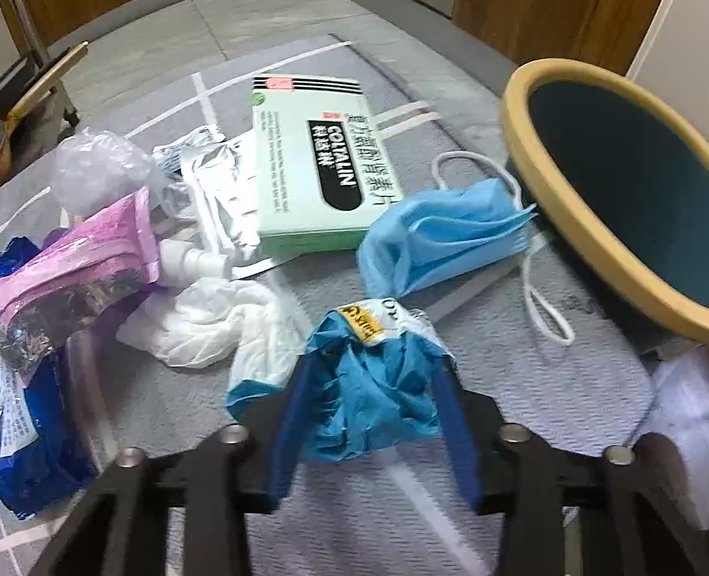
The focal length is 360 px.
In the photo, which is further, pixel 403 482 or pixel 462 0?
pixel 462 0

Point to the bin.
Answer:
(636,214)

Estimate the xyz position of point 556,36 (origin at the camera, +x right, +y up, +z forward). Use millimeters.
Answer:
(317, 404, 397)

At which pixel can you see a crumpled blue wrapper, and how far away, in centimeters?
(373,395), 10.6 centimeters

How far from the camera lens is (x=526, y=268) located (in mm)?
167

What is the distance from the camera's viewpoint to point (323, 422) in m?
0.111

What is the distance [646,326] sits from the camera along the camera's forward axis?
149 millimetres

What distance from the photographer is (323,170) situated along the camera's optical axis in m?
0.164

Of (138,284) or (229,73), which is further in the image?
(229,73)

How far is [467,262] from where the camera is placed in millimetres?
146

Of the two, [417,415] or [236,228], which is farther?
[236,228]

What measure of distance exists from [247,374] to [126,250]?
74 mm

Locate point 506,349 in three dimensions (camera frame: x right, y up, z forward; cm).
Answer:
(6.9, -2.8, 15.1)

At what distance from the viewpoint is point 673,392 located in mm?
146

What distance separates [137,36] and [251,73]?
3.743 feet

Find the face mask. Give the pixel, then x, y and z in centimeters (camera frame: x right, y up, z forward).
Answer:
(443, 237), at (3.3, 1.8, 12.8)

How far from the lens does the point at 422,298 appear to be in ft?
0.535

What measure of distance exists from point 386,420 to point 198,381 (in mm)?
91

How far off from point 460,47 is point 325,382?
0.773m

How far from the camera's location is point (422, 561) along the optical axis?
0.362ft

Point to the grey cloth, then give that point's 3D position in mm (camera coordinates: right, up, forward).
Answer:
(554, 395), at (90, -50, 140)
